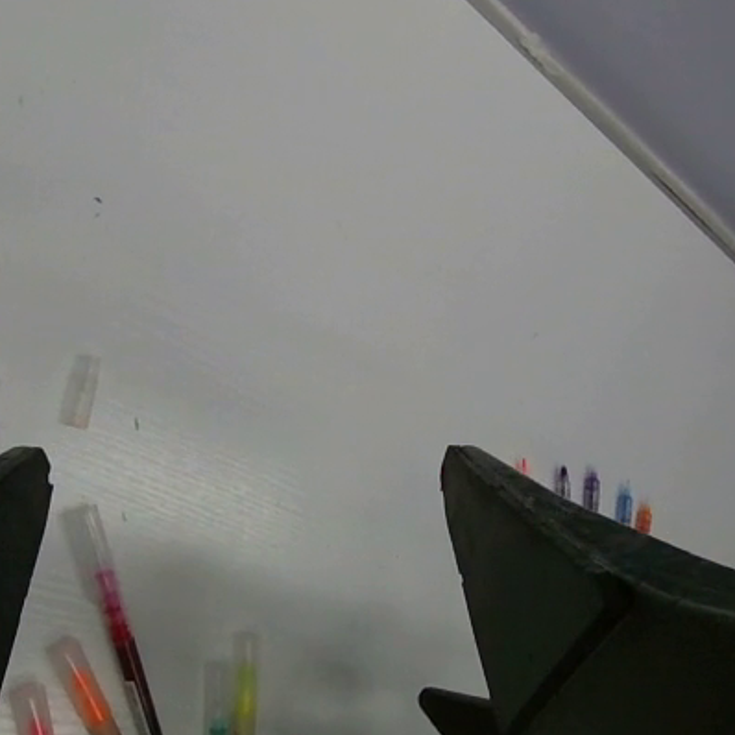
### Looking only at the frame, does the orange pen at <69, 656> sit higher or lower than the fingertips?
lower

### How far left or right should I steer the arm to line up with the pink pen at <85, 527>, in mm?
left 78

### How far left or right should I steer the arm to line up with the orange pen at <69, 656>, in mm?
left 84

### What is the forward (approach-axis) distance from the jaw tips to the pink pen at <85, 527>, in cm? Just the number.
7.3

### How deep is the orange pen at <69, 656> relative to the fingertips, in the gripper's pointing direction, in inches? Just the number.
0.9

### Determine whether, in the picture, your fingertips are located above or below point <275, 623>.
above

